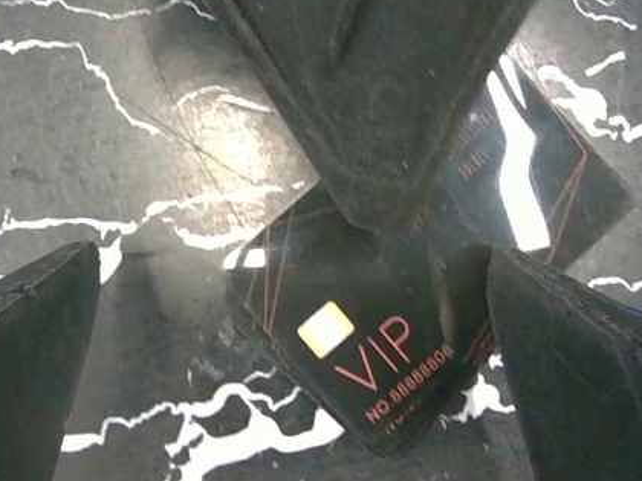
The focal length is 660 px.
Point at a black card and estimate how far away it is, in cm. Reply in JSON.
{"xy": [358, 303], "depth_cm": 15.3}
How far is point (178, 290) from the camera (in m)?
0.173
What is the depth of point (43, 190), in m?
0.176
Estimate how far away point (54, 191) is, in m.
0.176
